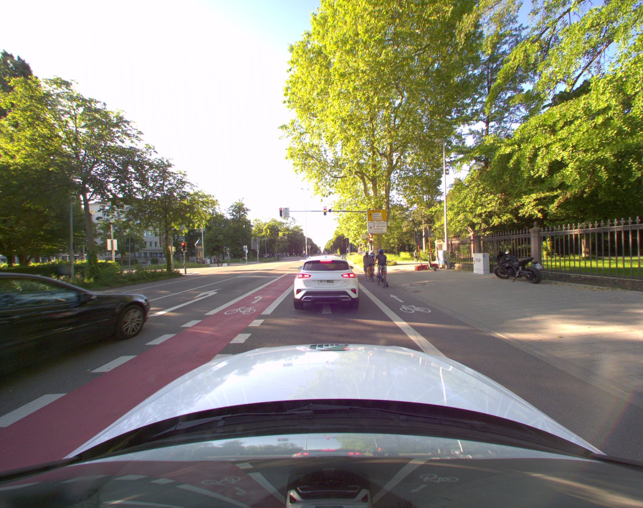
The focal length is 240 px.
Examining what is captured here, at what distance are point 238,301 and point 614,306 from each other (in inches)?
383

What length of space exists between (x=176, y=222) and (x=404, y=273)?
711 inches

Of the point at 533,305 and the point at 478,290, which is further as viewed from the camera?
the point at 478,290

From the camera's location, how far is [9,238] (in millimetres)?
15617

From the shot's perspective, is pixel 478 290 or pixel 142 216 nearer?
pixel 478 290

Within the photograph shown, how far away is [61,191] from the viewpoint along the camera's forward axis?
14.7 m

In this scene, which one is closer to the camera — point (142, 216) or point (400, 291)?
point (400, 291)

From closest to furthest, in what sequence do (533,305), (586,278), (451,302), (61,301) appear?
(61,301), (533,305), (451,302), (586,278)

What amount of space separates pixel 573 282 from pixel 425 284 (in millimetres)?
4668

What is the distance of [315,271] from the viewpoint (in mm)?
6305

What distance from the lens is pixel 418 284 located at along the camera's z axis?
1086 centimetres

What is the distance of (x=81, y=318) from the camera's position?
3.69 m

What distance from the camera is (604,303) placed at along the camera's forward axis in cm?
561

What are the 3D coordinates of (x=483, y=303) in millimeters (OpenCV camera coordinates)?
(4370, 1389, 6670)

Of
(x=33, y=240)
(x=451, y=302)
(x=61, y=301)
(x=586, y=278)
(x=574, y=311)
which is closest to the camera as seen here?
(x=61, y=301)

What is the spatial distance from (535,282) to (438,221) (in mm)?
10472

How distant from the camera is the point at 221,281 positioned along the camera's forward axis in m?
14.0

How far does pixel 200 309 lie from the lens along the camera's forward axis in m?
6.89

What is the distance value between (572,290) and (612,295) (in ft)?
2.77

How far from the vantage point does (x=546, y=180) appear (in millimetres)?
7841

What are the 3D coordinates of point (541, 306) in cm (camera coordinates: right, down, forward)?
(530, 131, 590)

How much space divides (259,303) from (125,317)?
138 inches

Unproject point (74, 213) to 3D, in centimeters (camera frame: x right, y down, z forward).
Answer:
(-1936, -298, 1852)
